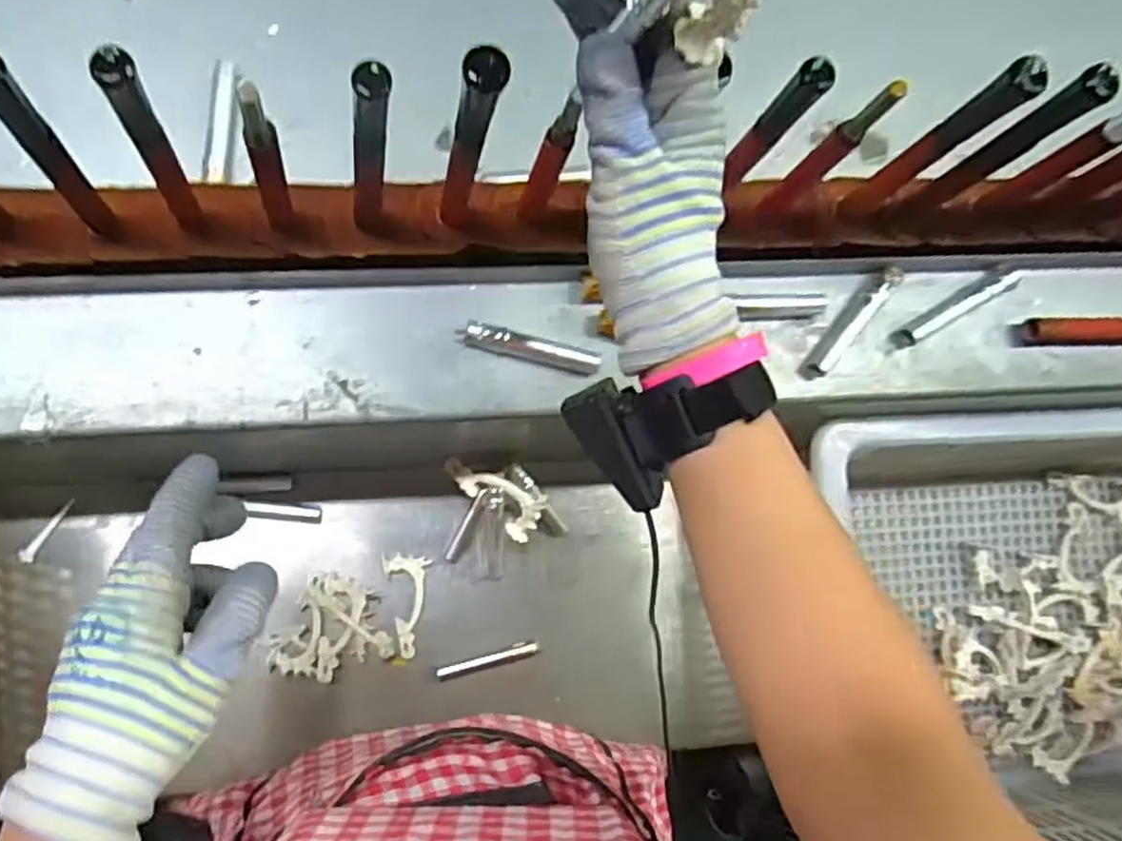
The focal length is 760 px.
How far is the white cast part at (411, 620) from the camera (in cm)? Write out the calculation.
Opposite edges: (411, 556), (393, 662)
Physical size ≈ 9.3 cm
Apparent size = √((411 − 393)² + (662 − 556)²) = 108 px
Depth = focal length × physical size / apparent size = 760 × 9.3 / 108 = 65.4 cm
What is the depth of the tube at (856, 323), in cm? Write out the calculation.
Opposite edges: (894, 266), (803, 379)
Physical size ≈ 9.9 cm
Apparent size = √((894 − 803)² + (379 − 266)²) = 145 px
Depth = focal length × physical size / apparent size = 760 × 9.9 / 145 = 51.9 cm
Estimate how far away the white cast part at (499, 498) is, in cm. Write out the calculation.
Opposite edges: (459, 525), (553, 526)
Physical size ≈ 7.7 cm
Apparent size = √((553 − 459)² + (526 − 525)²) = 94 px
Depth = focal length × physical size / apparent size = 760 × 7.7 / 94 = 62.3 cm
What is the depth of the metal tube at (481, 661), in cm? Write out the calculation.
Opposite edges: (435, 676), (540, 646)
Physical size ≈ 9.6 cm
Apparent size = √((540 − 435)² + (676 − 646)²) = 109 px
Depth = focal length × physical size / apparent size = 760 × 9.6 / 109 = 66.9 cm
